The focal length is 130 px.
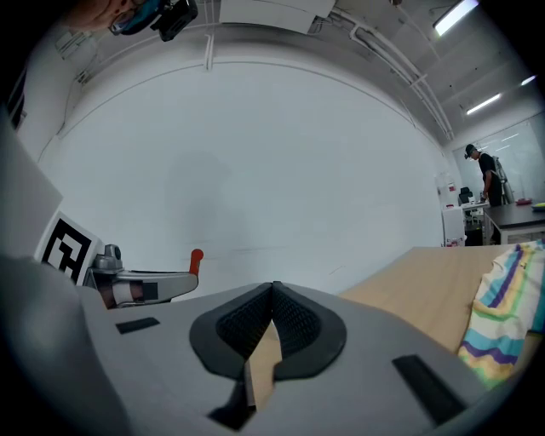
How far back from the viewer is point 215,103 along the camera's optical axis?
1.484ft

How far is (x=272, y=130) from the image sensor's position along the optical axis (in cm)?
48.9

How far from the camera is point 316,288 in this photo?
1.434 feet

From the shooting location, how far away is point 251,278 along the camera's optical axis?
1.319 ft

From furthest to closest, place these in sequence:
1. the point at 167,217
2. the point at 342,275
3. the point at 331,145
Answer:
the point at 331,145 → the point at 342,275 → the point at 167,217

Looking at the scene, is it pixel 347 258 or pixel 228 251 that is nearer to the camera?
pixel 228 251

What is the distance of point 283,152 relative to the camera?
1.584 feet

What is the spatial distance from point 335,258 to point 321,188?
0.935ft

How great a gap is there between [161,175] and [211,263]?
14.75 inches

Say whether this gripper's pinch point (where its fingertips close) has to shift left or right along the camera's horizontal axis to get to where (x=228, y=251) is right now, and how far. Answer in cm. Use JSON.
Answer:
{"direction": "left", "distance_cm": 13.8}

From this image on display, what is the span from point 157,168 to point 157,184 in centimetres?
7.0

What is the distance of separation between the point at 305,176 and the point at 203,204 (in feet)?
1.274

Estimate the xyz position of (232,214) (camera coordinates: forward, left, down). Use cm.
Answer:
(41.6, 13.7, -0.9)

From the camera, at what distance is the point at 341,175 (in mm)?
527

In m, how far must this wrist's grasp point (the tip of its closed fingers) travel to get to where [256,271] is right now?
0.331

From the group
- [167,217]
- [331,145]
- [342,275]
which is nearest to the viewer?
[167,217]

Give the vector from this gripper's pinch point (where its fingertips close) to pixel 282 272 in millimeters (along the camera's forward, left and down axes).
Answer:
(316, -39, 138)

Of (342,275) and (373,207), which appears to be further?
(373,207)

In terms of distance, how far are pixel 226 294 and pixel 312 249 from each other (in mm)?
415

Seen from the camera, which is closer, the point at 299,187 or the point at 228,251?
the point at 228,251

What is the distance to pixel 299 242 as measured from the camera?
0.448m

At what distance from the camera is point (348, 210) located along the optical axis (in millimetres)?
510

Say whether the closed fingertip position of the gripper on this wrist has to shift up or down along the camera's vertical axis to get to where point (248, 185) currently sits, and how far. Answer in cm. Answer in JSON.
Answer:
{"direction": "up", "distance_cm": 16.4}

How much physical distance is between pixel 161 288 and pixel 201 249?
0.962 feet

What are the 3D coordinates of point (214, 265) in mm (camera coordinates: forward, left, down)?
(385, 193, 159)

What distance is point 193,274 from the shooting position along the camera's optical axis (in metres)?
0.154

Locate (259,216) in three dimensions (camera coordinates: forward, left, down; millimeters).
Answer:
(433, 47, 0)
